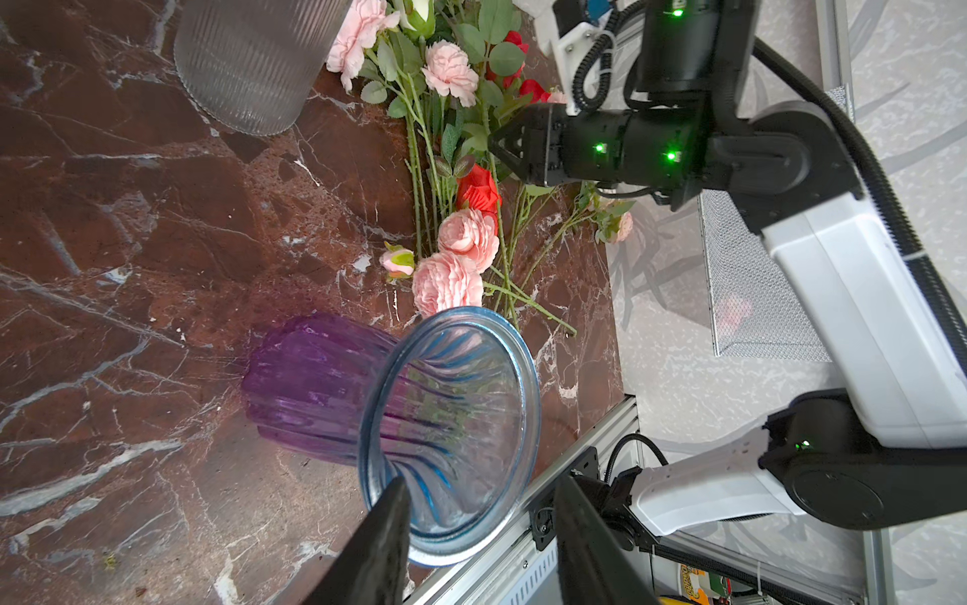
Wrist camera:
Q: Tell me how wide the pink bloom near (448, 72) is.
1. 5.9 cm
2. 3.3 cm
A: 1
